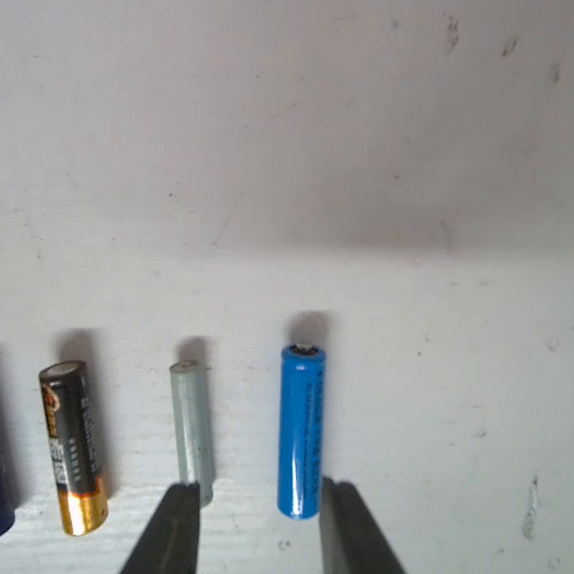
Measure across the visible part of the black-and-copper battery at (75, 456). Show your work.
Actual span: about 5.1 cm
Edges: (61, 363), (87, 533)
Span in pixels = sqrt((87 - 61)^2 + (533 - 363)^2) = 172 px
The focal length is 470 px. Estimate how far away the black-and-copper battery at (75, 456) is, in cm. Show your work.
Depth = focal length * actual span / span in pixels = 470 * 5.1 / 172 = 13.9 cm
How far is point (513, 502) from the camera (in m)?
0.159
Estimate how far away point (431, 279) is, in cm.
15.1
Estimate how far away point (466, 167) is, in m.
0.148
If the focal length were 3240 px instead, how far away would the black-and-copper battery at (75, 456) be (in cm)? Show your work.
Depth = focal length * actual span / span in pixels = 3240 * 5.1 / 172 = 96.1 cm
